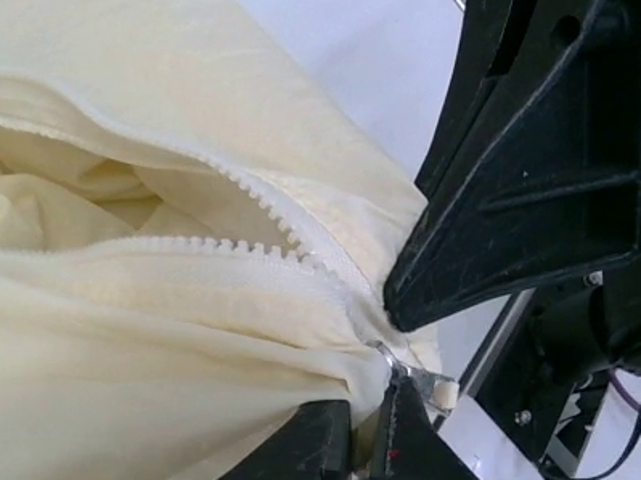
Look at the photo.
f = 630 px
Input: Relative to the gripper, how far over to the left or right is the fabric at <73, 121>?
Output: The side-to-side move that centers the gripper on the fabric at <73, 121> is 9.9 centimetres left.
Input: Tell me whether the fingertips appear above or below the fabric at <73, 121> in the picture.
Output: The fingertips appear below the fabric at <73, 121> in the picture.
